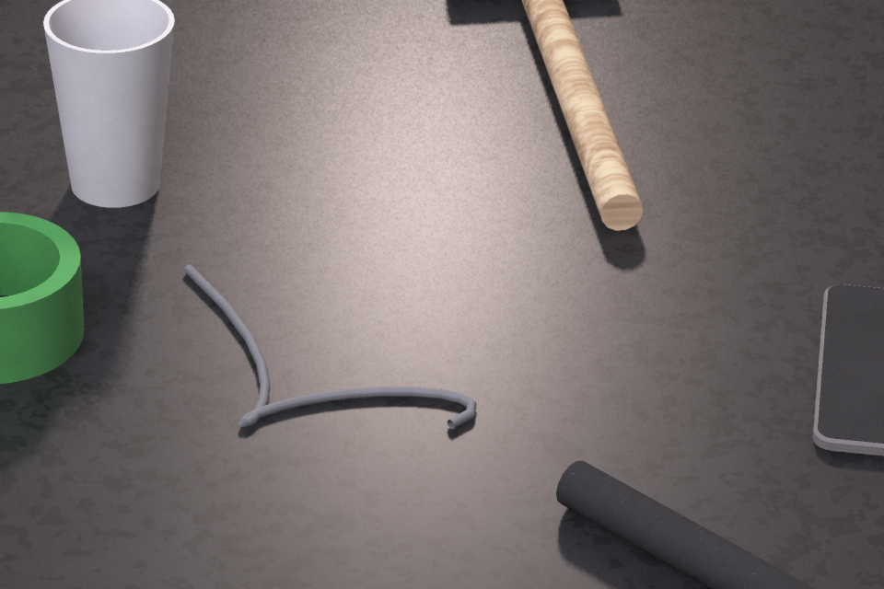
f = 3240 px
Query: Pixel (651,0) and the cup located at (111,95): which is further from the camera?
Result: pixel (651,0)
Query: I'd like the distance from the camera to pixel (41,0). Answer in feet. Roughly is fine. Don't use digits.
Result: seven feet
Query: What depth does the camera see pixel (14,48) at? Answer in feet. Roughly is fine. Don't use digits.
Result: seven feet
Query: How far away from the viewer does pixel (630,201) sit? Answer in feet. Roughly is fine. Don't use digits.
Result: six feet
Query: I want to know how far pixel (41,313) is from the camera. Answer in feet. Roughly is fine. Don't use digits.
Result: six feet
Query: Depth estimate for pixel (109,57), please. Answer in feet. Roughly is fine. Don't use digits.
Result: six feet
